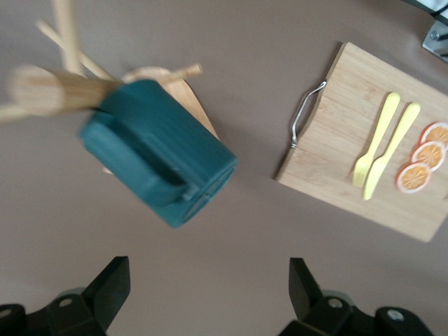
**Question:** Relative to the camera, is the peg at pixel x=52, y=91 nearer than the cup at pixel x=157, y=151?
1: Yes 2: No
**Answer:** 1

**Question:** Which one is closer up, the spot at x=96, y=109 or the spot at x=411, y=13?
1: the spot at x=411, y=13 2: the spot at x=96, y=109
**Answer:** 2

**Question:** What is the distance between the camera and the spot at x=176, y=267?
1: 33.5 centimetres 2: 73.2 centimetres 3: 22.6 centimetres 4: 49.5 centimetres
**Answer:** 4

**Question:** How far back from the lens is the spot at x=424, y=122?
1: 44.8 centimetres 2: 71.4 centimetres
**Answer:** 1

**Question:** What's nearer the camera in this picture, the spot at x=379, y=261 or the spot at x=16, y=177?
1: the spot at x=379, y=261 2: the spot at x=16, y=177
**Answer:** 2

**Question:** dist the cup at pixel x=157, y=151 to the peg at pixel x=52, y=91?
1: 6.7 centimetres 2: 3.7 centimetres
**Answer:** 1

**Question:** What depth would a depth sensor at the camera report for the spot at x=262, y=260?
1: 50.8 centimetres 2: 17.1 centimetres 3: 29.4 centimetres
**Answer:** 1

